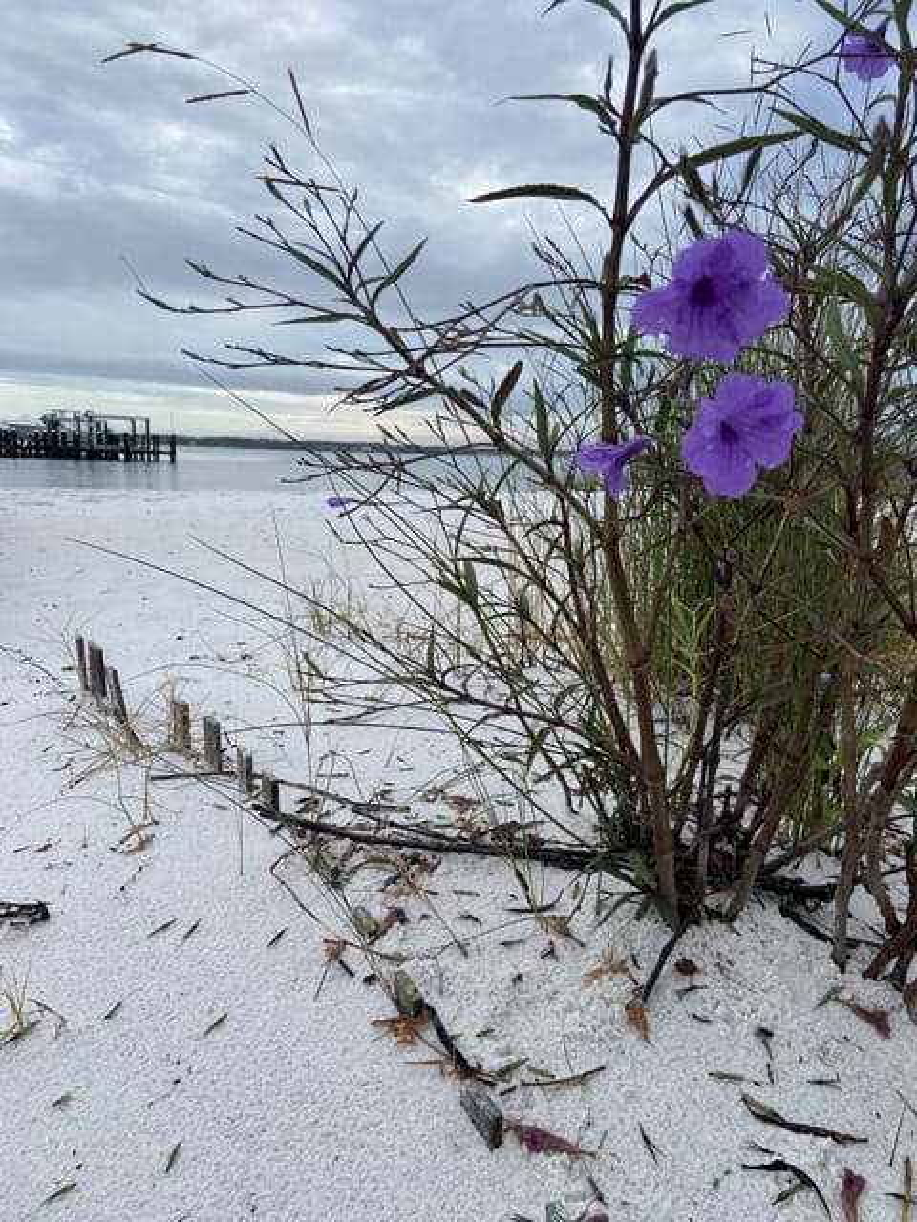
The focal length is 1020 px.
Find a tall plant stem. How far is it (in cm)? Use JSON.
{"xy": [776, 802], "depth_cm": 57.6}
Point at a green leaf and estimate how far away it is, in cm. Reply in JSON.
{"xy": [537, 195], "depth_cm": 43.7}
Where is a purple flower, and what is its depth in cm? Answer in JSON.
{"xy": [715, 298], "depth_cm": 36.9}
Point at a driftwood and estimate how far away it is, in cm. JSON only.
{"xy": [455, 844], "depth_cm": 71.3}
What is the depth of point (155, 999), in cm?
59.8
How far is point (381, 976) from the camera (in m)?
0.598
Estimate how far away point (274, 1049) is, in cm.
55.7
